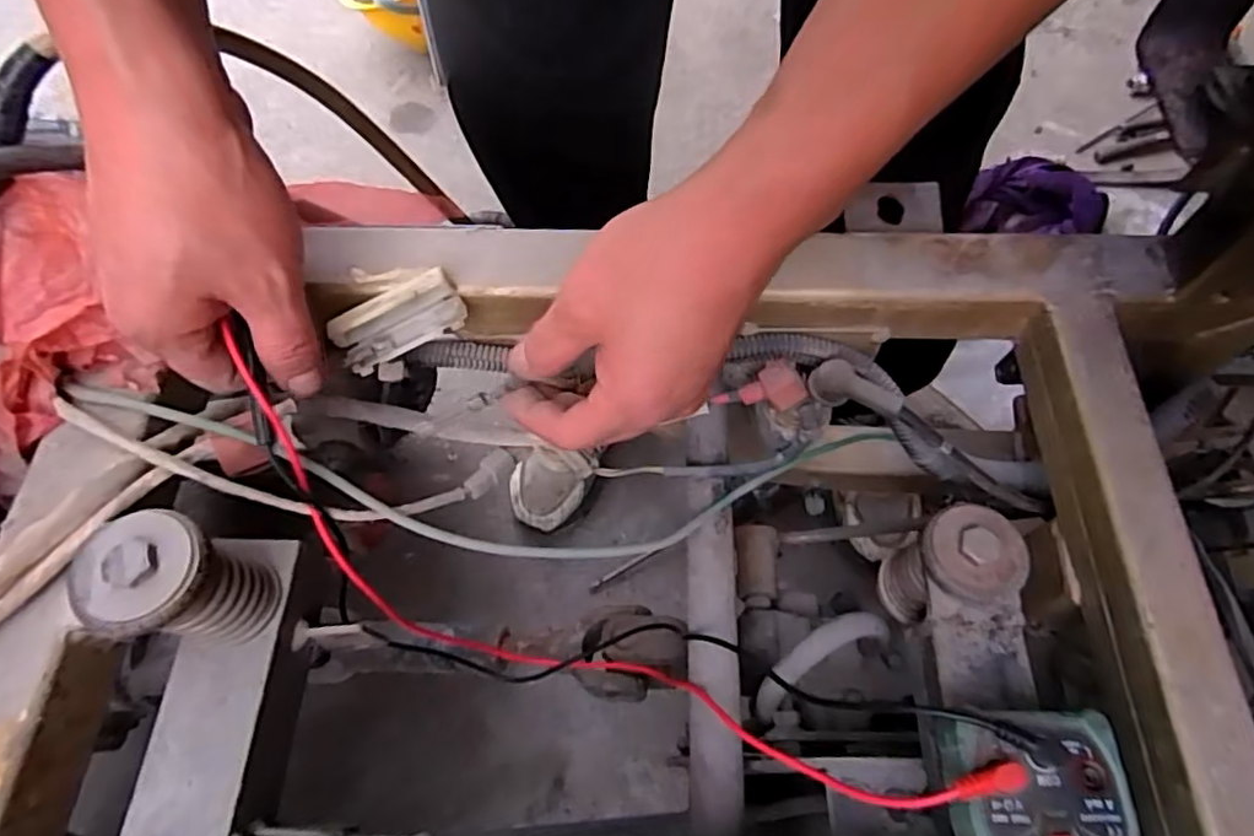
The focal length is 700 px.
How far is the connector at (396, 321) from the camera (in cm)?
32.4
